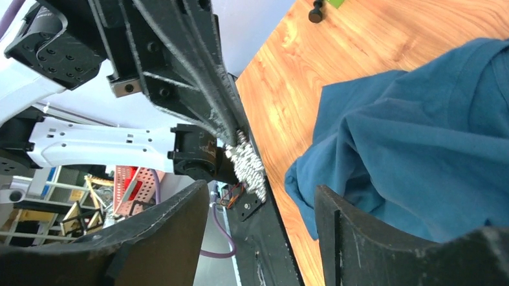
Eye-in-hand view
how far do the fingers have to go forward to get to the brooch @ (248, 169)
12 millimetres
